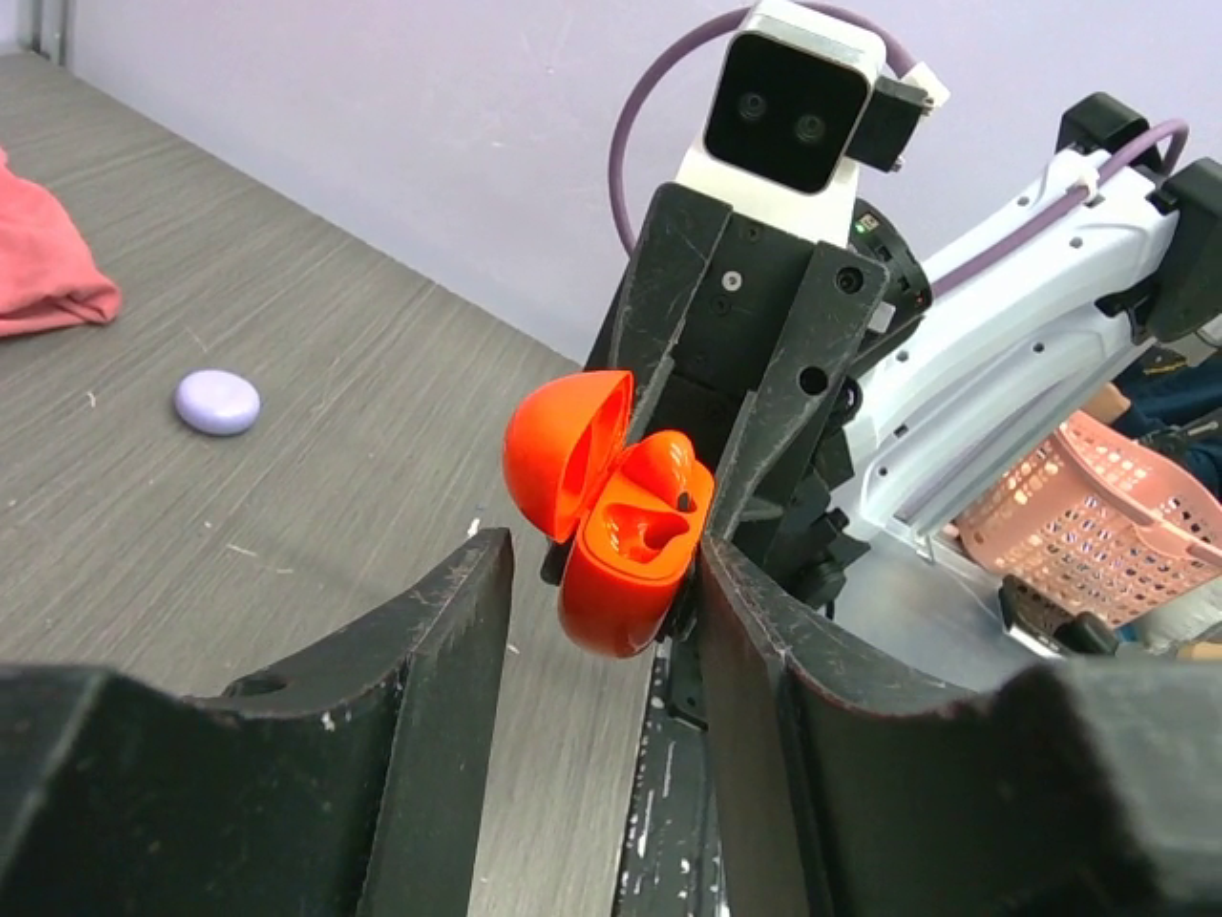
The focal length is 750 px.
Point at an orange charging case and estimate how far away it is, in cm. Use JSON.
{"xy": [631, 505], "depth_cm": 13.6}
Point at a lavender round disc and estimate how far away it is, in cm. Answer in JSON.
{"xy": [214, 400], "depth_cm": 46.8}
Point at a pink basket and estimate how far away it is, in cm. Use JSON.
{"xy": [1100, 524], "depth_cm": 78.7}
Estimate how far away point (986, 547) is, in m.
0.851
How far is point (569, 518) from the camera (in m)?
0.128
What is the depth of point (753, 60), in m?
0.203
